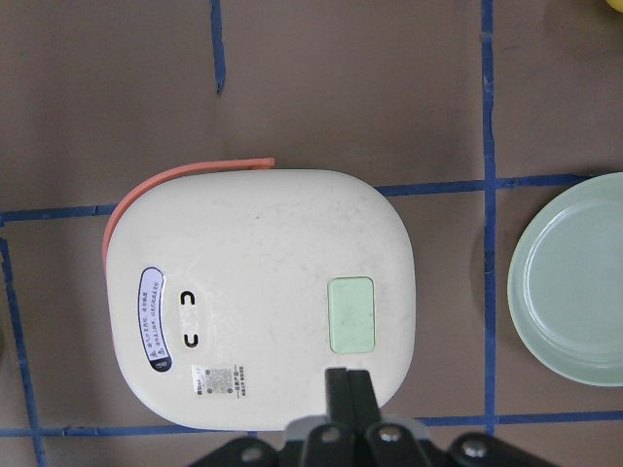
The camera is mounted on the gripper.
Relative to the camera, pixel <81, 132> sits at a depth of 17.0in.
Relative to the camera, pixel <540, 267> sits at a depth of 16.2in.
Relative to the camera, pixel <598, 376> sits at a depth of 16.6in.
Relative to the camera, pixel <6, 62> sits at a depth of 16.8in.
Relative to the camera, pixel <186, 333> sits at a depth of 10.2in.
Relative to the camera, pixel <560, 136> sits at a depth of 16.0in.
